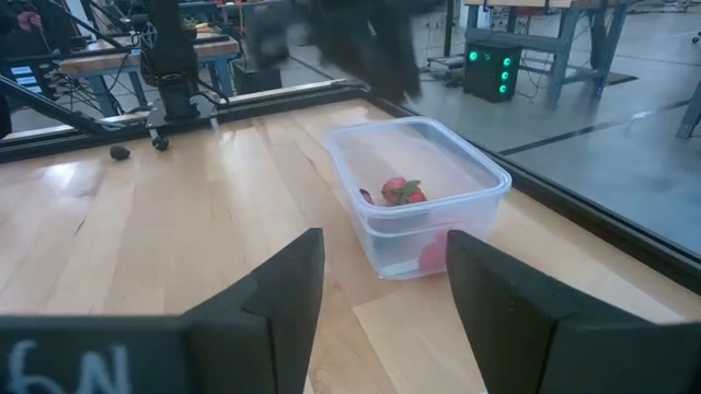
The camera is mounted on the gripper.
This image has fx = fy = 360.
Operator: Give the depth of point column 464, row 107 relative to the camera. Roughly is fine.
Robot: It's roughly 345 centimetres from the lens.
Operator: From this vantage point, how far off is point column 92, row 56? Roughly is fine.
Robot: Its depth is about 169 centimetres.
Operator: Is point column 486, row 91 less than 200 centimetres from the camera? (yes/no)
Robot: No.
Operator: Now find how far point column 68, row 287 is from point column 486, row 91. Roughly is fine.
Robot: approx 376 centimetres
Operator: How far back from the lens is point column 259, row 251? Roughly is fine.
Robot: Roughly 35 centimetres.
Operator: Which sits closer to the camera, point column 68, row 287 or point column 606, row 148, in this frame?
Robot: Going with point column 68, row 287.
